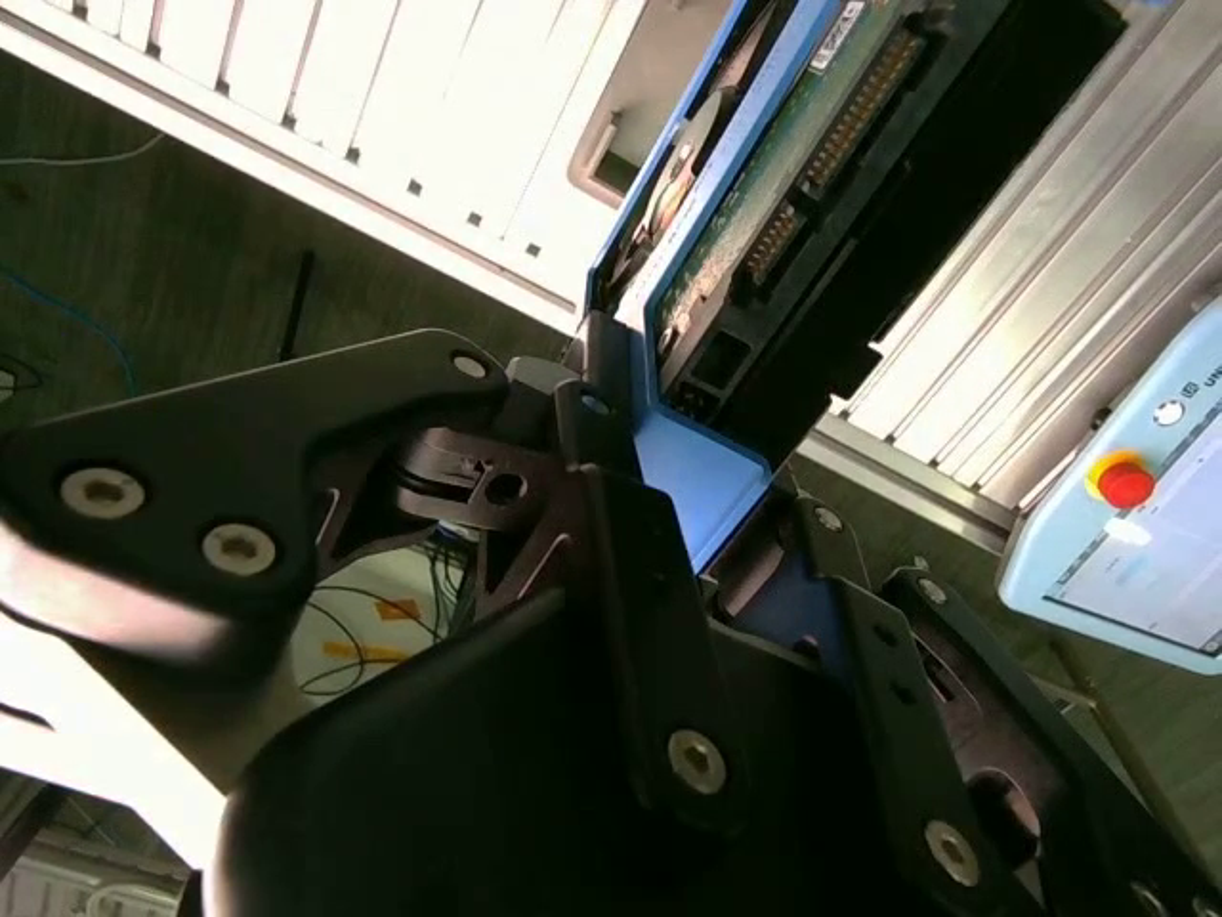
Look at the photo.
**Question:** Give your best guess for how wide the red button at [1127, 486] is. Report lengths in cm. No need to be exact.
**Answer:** 3 centimeters

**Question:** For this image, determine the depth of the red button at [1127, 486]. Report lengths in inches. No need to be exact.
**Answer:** 19 inches

